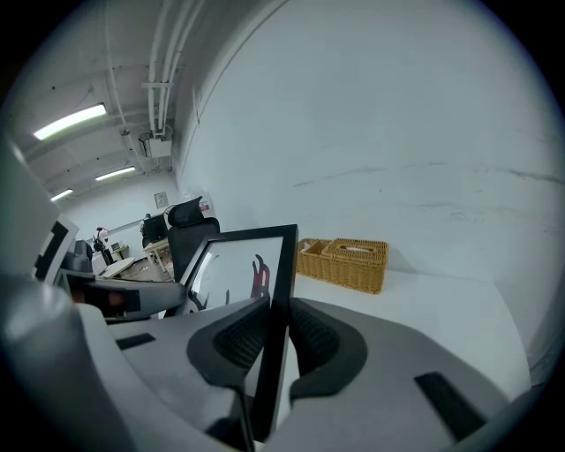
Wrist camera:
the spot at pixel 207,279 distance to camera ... 141 mm
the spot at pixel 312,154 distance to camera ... 450 mm
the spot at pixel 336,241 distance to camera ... 429 mm
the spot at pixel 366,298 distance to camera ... 281 mm
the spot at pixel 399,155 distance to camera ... 266 mm
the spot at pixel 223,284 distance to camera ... 133 mm
